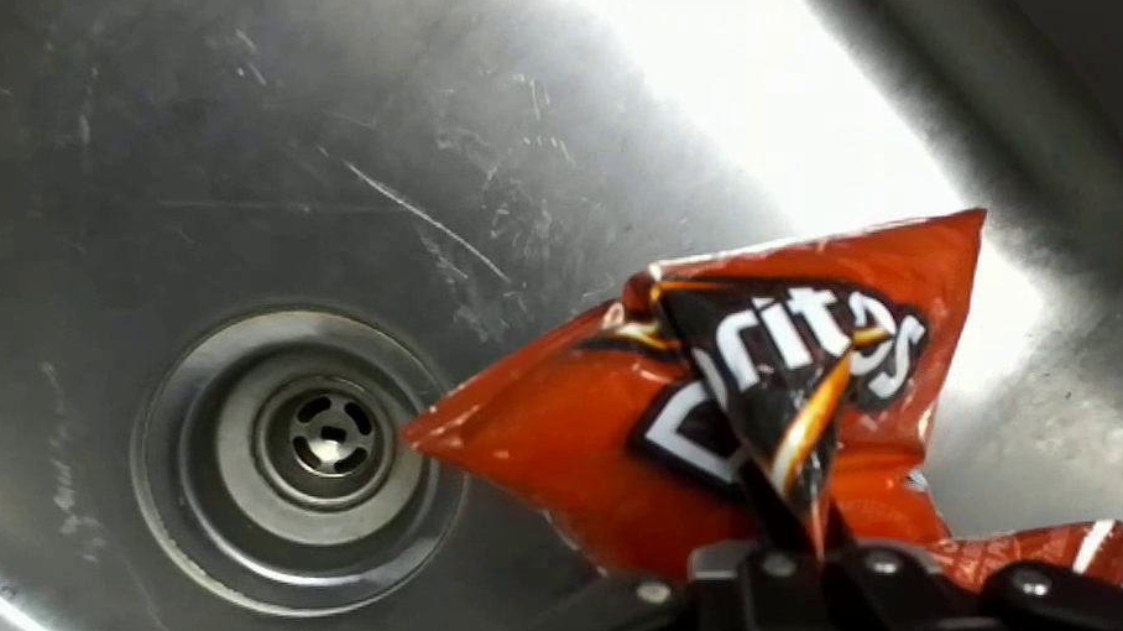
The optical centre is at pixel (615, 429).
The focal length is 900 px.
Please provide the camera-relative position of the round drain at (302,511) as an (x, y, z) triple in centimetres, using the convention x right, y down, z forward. (-12.5, 3.3, 35.9)
